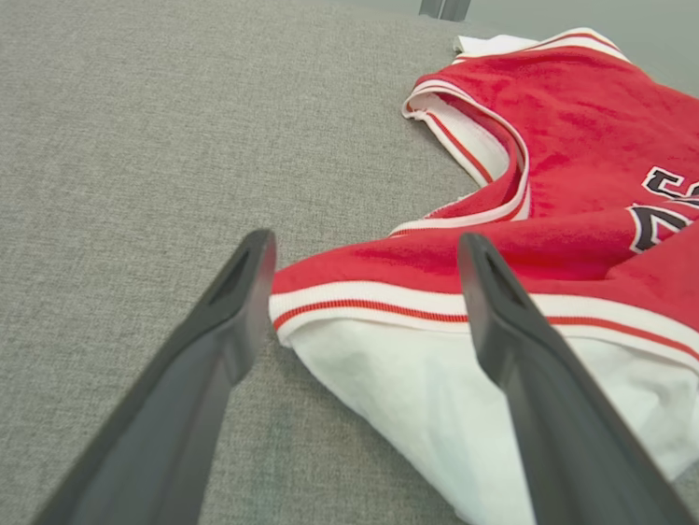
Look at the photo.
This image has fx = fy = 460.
### Please report the distance between the lens and the spot at (483, 11). In centimetres, please.
68.4

### Work out how far the spot at (116, 248) is from the camera's viewpoint. In centimetres, please.
19.1

### whats closer to the camera the spot at (34, 97) or the spot at (114, 8)
spot at (34, 97)

### Can you tell how far the spot at (171, 2) is from the camera, in centimetres?
32.9

### I want to know how far the spot at (289, 439) is from the camera. In centimetres, please.
16.2

